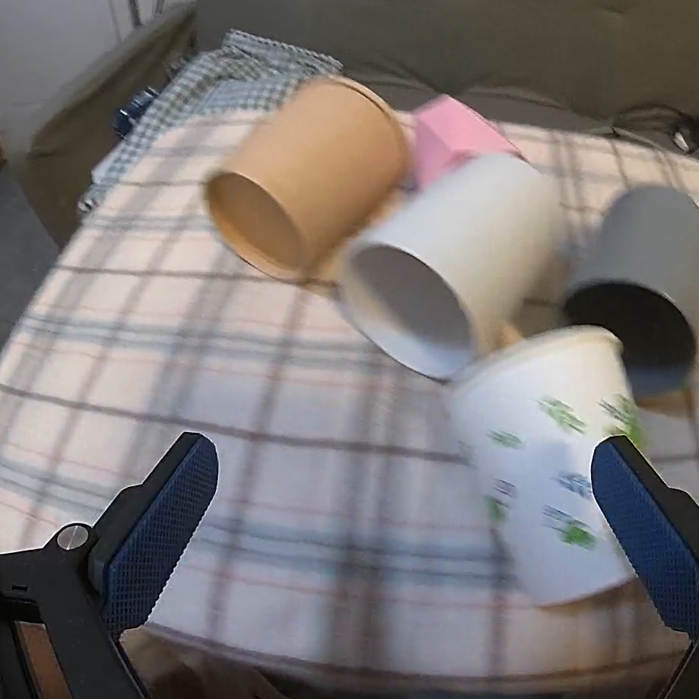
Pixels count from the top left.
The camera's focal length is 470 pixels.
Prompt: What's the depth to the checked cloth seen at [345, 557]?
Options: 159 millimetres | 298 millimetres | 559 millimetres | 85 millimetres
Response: 159 millimetres

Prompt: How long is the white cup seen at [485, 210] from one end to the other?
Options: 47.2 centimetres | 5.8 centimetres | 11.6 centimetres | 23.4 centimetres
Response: 11.6 centimetres

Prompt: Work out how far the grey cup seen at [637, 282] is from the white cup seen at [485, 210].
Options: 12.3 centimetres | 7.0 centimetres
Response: 7.0 centimetres

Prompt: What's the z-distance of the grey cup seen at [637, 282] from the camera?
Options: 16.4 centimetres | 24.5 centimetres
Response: 16.4 centimetres

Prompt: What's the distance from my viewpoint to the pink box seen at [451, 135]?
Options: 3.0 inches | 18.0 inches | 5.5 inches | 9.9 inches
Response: 9.9 inches

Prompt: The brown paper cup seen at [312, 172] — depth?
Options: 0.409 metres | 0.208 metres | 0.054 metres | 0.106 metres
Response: 0.208 metres

